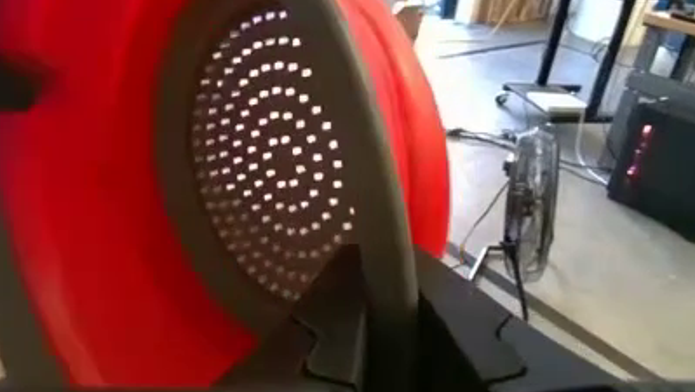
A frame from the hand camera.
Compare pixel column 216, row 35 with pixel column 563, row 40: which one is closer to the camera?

Pixel column 216, row 35

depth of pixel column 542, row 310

2.00 metres

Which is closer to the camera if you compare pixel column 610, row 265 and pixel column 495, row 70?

Pixel column 610, row 265

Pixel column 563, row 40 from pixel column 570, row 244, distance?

2.79 metres

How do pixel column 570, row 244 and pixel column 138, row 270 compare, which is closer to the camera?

Pixel column 138, row 270

